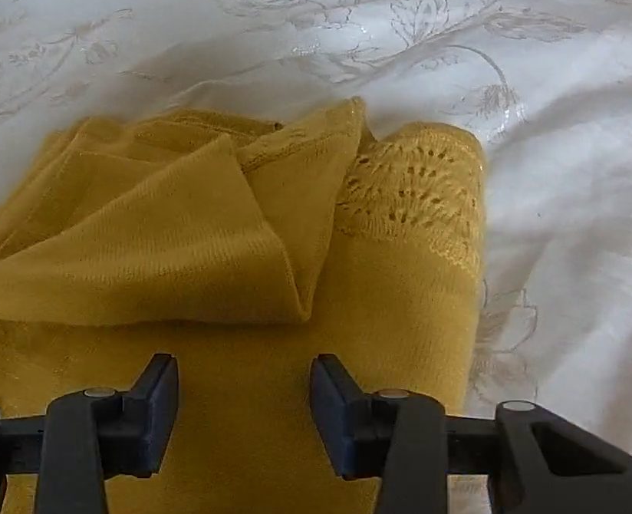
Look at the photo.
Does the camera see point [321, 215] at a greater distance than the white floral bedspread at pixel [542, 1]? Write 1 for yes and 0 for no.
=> 0
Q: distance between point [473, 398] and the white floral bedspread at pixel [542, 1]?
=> That's roughly 276 mm.
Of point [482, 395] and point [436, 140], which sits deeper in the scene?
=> That's point [436, 140].
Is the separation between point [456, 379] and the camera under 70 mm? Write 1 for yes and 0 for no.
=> 0
